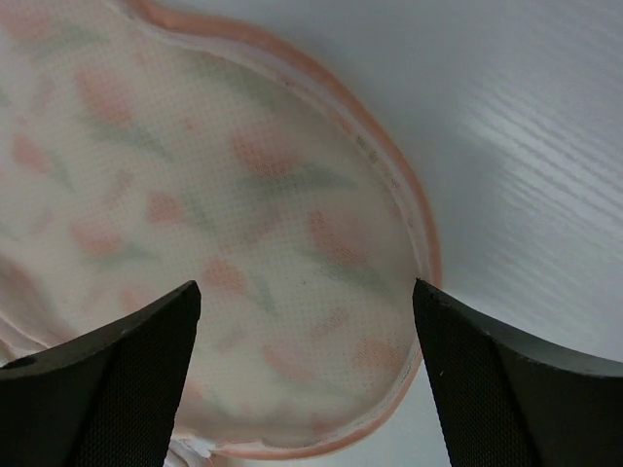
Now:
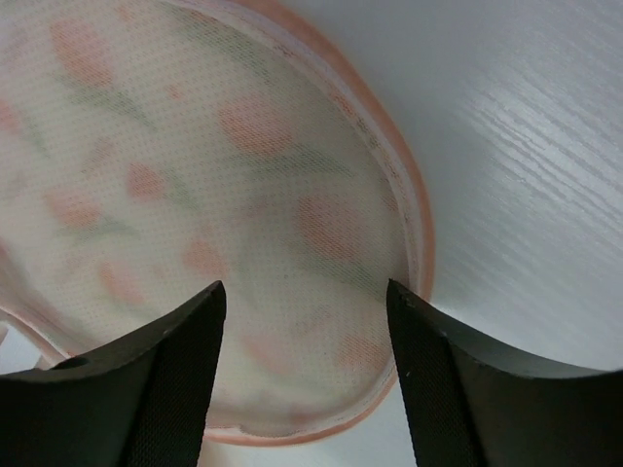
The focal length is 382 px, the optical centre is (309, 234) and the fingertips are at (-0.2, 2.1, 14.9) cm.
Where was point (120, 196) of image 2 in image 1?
[140, 222]
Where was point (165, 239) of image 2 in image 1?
[185, 260]
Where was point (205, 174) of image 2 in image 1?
[221, 196]
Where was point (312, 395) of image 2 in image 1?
[332, 401]
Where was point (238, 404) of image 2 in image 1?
[260, 417]
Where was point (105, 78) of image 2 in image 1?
[125, 116]
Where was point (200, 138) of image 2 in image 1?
[214, 164]
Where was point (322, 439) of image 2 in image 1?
[345, 447]
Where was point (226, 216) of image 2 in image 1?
[242, 233]
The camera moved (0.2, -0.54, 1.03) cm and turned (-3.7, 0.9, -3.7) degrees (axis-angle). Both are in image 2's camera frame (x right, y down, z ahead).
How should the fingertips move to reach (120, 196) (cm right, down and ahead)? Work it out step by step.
In image 1: (140, 222)
Lens distortion: small, but the point shifts too little to triangulate reliably
Depth by eye ≈ 16.7 cm
Right of the camera = (x - centre x) × depth / focal length = (120 - 309) × 16.7 / 382 = -8.3 cm
Down from the camera = (y - centre y) × depth / focal length = (196 - 234) × 16.7 / 382 = -1.7 cm
From the fingertips = (right, down, depth) - fingertips = (-8.3, -1.7, 16.7) - (-0.2, 2.1, 14.9) = (-8.1, -3.8, 1.8) cm
Between the fingers? no
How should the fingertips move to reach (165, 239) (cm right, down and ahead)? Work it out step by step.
In image 1: (185, 260)
Lens distortion: small
Corrected for the turn = (185, 260) rotated by (3.7, -0.9, 3.7) degrees = (178, 227)
Shift in x = 178 - 165 = 13 px
Pixels from centre = 178 - 309 = -131 px
Depth = (focal length × move right - pixels from centre × move ahead) / shift = (382 × 0.2 - (-131) × 1.03) / 13 = (76.4 - (-134.93)) / 13 = 211.33 / 13 = 16.3 cm
Right of the camera = (x - centre x) × depth / focal length = (165 - 309) × 16.3 / 382 = -6.1 cm
Down from the camera = (y - centre y) × depth / focal length = (239 - 234) × 16.3 / 382 = 0.2 cm
From the fingertips = (right, down, depth) - fingertips = (-6.1, 0.2, 16.3) - (-0.2, 2.1, 14.9) = (-5.9, -1.9, 1.4) cm
Between the fingers? no
